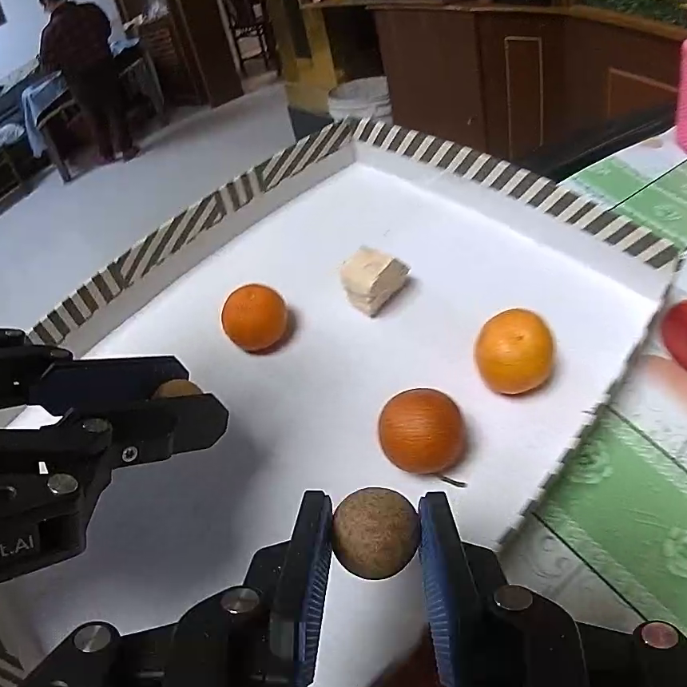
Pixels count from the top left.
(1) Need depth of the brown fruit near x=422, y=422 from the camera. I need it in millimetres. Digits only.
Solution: 164
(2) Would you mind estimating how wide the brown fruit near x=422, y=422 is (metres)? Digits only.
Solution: 0.030
